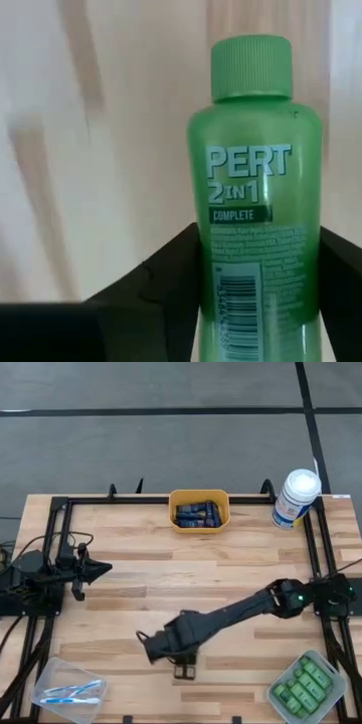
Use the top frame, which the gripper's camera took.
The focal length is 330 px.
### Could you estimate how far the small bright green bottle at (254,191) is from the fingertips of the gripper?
~1.3in.

